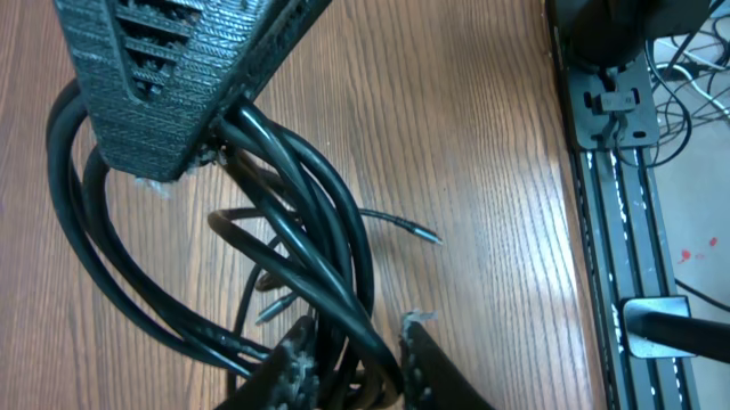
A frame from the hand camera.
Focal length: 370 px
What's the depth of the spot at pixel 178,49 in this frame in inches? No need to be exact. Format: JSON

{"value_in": 3}

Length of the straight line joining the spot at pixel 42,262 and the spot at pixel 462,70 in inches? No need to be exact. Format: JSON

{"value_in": 18}

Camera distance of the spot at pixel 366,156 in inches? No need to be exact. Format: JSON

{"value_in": 14}

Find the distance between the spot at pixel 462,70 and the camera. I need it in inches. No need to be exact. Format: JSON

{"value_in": 14}

